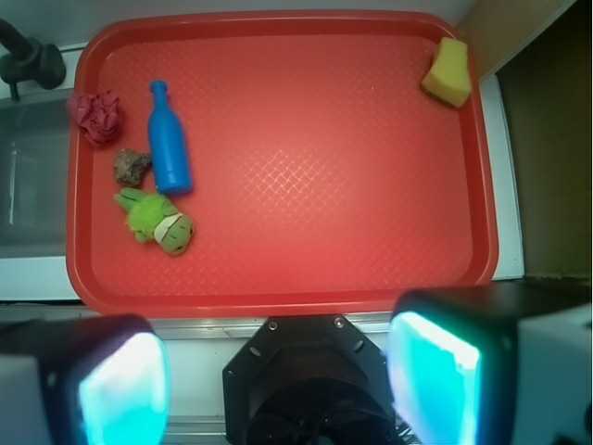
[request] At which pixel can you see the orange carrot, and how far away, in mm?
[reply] Not visible
[request] Point [555, 193] from point [270, 294], distance?
[reply] 283 millimeters
[request] Where in the image do you see the tray, and how far from the camera (in mm)?
[reply] [306, 166], 302 millimeters
